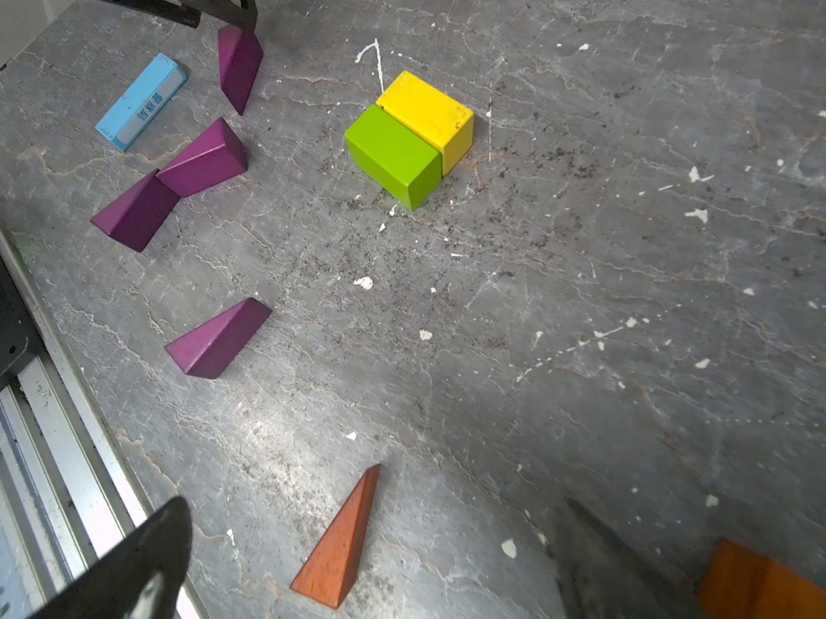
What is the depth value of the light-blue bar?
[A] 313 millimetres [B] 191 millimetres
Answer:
A
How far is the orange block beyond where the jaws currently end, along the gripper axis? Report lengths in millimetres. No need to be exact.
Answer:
17 millimetres
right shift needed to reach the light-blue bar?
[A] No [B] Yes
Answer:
A
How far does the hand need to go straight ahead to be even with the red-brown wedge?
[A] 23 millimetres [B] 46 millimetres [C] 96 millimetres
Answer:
B
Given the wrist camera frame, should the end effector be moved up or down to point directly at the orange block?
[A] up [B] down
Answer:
B
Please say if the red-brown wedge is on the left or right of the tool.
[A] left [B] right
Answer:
A
